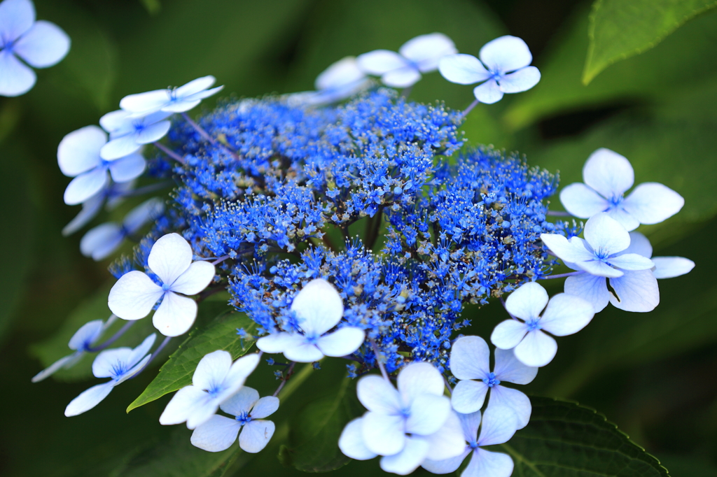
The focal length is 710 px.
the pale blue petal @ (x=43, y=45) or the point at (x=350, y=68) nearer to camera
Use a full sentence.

In this photo, of the pale blue petal @ (x=43, y=45) and the point at (x=350, y=68), the one closer to the camera is the pale blue petal @ (x=43, y=45).

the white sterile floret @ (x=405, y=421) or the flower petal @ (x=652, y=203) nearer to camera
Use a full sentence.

In this photo, of the white sterile floret @ (x=405, y=421) and the flower petal @ (x=652, y=203), the one closer to the camera is the white sterile floret.

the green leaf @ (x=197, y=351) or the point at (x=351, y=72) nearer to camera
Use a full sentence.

In this photo, of the green leaf @ (x=197, y=351) and the point at (x=351, y=72), the one closer to the camera is the green leaf @ (x=197, y=351).

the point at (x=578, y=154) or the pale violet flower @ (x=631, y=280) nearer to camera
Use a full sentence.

In this photo, of the point at (x=578, y=154) and the pale violet flower @ (x=631, y=280), the one closer to the camera is the pale violet flower @ (x=631, y=280).

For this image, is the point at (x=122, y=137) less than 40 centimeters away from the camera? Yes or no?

Yes.

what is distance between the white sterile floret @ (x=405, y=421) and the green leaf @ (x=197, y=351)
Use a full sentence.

Measured in 3D, the distance from the white sterile floret @ (x=405, y=421) to the green leaf @ (x=197, y=351) is 5.7 centimeters.

